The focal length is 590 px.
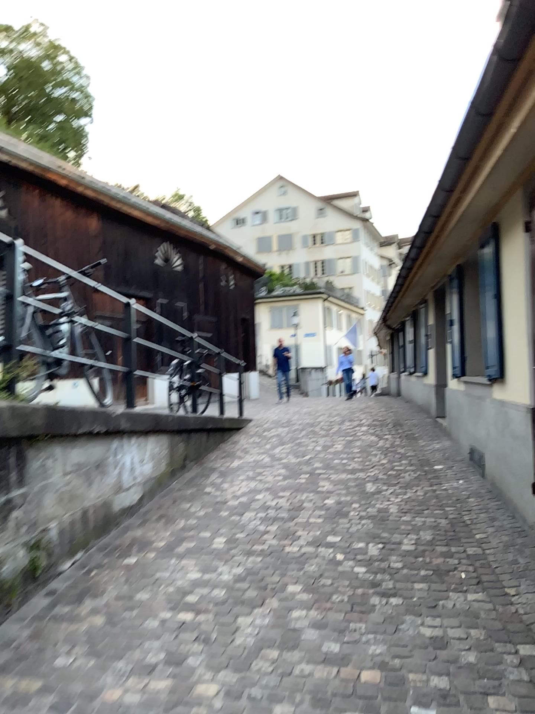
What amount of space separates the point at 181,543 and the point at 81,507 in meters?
0.72

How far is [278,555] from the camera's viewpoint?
3820 millimetres

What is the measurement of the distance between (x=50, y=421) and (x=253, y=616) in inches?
64.4

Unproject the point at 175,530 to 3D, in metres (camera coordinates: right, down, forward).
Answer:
(-0.67, 1.34, 4.39)

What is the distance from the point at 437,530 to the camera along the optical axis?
4.20 metres

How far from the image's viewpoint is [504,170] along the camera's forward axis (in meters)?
3.76

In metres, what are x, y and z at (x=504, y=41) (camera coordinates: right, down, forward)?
(1.06, -1.37, 2.64)

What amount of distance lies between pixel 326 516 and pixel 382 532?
1.81ft

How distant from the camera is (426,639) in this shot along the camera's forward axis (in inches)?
109

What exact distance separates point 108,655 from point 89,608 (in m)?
0.51

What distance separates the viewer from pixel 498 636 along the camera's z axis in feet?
9.10

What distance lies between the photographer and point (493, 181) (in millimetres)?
4000

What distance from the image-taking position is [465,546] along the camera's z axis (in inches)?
152

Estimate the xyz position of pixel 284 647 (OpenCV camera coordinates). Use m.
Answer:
(0.08, 1.37, 2.73)

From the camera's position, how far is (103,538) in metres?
4.26

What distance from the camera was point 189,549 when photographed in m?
3.97
